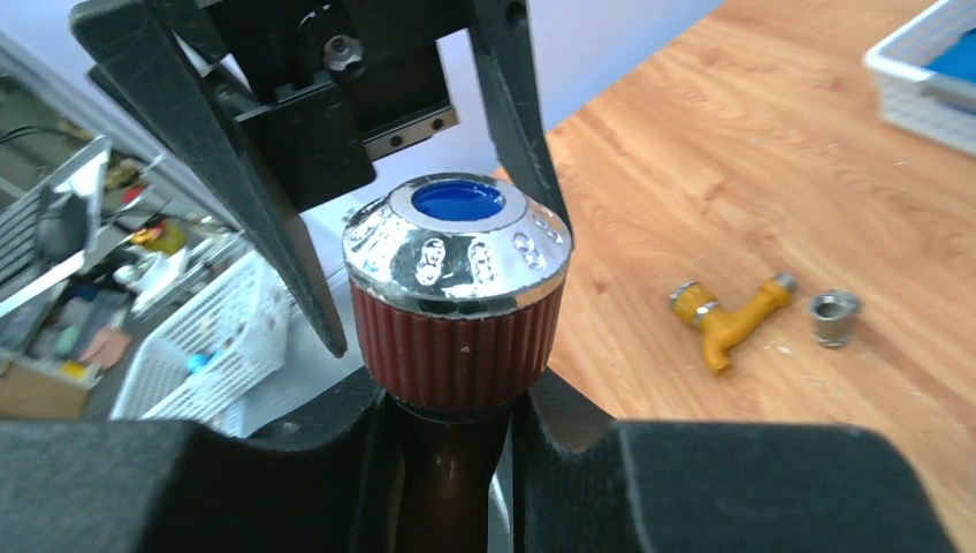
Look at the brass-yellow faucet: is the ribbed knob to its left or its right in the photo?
left

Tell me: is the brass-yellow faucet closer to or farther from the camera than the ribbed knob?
farther

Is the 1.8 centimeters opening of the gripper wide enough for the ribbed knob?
No

